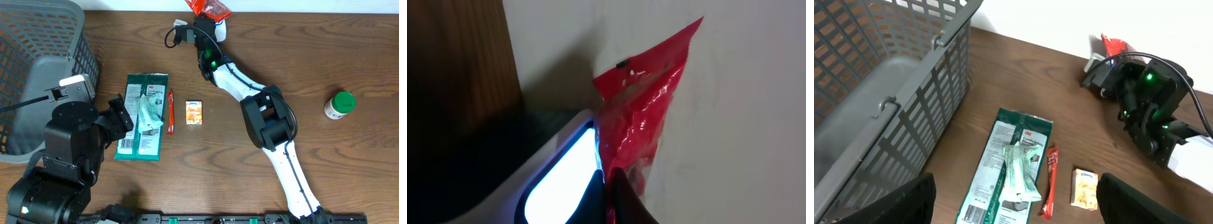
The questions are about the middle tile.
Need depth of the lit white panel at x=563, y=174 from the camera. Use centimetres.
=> 11.8
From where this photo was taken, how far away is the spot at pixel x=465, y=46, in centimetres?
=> 14.3
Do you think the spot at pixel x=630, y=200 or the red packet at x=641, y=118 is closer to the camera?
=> spot at pixel x=630, y=200
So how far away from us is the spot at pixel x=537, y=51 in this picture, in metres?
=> 0.181
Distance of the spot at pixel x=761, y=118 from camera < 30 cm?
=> Yes
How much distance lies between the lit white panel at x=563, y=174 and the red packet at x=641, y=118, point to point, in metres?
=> 0.058
